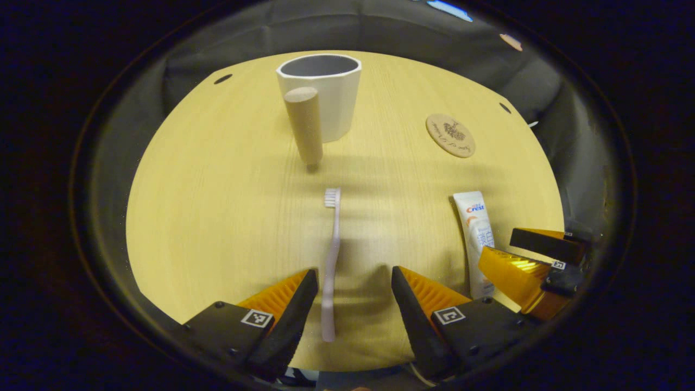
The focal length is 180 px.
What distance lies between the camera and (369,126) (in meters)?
0.205

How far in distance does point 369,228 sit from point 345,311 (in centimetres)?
10.3

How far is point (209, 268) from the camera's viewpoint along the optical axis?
0.459 feet

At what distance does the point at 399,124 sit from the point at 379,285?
227 mm

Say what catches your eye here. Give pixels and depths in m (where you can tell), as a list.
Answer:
- cup [326,92]
- toothbrush [332,260]: 0.153 m
- table [216,218]: 0.158 m

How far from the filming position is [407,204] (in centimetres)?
17.9

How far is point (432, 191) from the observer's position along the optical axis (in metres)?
0.185

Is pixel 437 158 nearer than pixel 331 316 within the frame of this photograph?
No

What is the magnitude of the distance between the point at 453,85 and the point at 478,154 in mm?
273

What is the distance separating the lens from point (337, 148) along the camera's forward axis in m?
0.193

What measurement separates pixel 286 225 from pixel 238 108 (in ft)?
0.812

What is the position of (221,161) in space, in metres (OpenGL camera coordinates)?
(-0.168, 0.060, -0.181)

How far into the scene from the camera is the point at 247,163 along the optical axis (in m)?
0.181

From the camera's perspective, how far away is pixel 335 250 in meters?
0.158

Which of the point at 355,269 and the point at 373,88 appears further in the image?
the point at 373,88

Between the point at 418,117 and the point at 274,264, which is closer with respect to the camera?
the point at 274,264

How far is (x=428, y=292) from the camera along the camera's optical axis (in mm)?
92

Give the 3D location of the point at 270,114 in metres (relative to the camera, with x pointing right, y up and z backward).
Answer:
(-0.113, 0.143, -0.205)
